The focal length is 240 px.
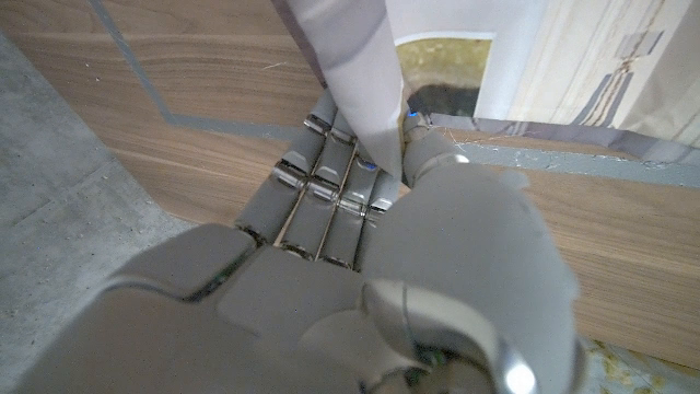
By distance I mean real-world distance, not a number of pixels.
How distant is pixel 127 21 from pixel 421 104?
310 mm

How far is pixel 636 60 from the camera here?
13.9cm

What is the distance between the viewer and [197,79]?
0.270 m

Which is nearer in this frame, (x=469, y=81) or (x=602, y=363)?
(x=469, y=81)

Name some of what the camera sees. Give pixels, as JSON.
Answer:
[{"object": "cloth", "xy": [366, 104]}]

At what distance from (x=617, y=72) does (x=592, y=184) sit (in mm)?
92

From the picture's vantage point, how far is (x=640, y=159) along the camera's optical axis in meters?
0.179

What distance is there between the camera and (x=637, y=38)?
13.4 centimetres

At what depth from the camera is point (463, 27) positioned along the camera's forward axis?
0.152 meters

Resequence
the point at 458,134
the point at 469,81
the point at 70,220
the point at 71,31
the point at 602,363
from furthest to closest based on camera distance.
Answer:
the point at 70,220, the point at 602,363, the point at 71,31, the point at 458,134, the point at 469,81

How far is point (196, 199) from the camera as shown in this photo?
473mm

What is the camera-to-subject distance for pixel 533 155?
0.669 ft

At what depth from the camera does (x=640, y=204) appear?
0.659 ft

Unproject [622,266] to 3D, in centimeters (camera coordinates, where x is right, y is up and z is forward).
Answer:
(27.4, -5.7, 24.8)

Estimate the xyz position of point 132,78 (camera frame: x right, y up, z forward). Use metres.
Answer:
(-0.278, 0.147, 0.305)

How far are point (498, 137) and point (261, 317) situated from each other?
0.714 ft

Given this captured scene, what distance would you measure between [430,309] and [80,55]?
0.487 m
